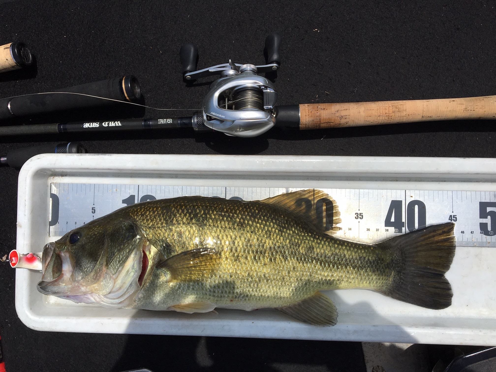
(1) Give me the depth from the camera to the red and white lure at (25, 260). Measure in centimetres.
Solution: The red and white lure at (25, 260) sits 35.2 centimetres from the camera.
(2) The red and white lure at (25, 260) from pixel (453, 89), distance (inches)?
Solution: As the crow flies, the red and white lure at (25, 260) to pixel (453, 89) is 22.5 inches.
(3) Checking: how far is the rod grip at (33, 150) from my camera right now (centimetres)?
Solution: Measured from the camera, the rod grip at (33, 150) is 42.0 centimetres away.
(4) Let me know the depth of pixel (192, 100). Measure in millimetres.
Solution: Pixel (192, 100) is at a depth of 467 millimetres.
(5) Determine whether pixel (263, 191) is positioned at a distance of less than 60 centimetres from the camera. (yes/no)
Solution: Yes.
